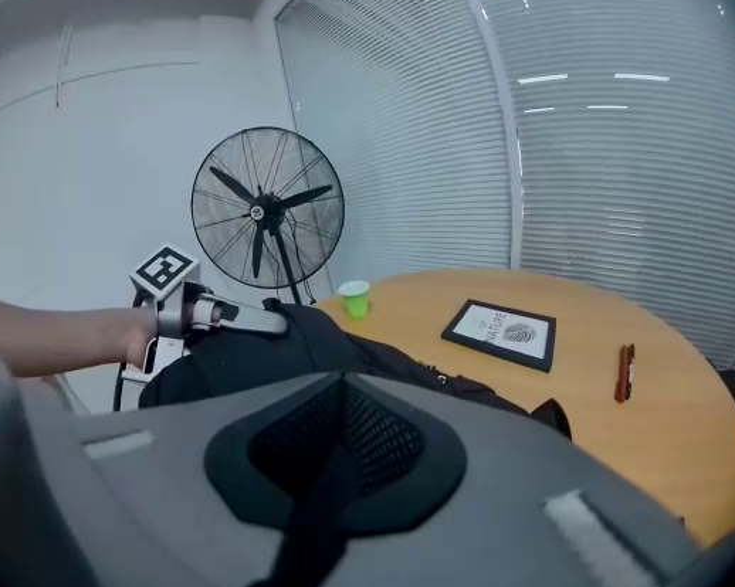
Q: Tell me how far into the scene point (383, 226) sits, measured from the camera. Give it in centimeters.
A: Depth: 97.9 cm.
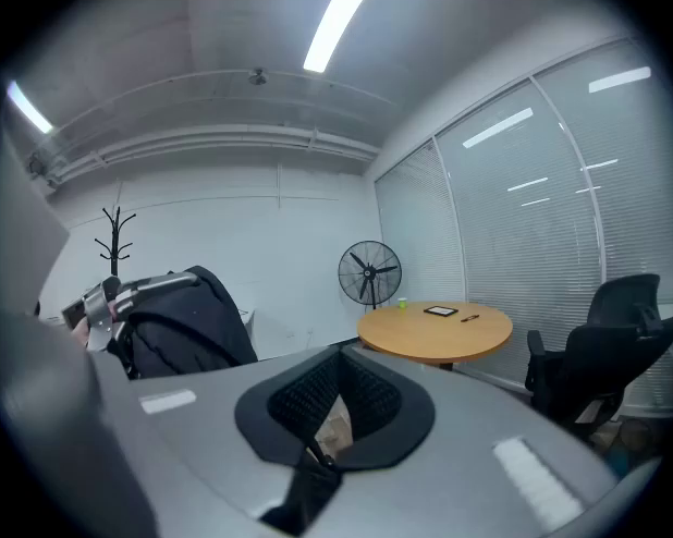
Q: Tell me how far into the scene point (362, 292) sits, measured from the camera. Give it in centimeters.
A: Depth: 199.1 cm.
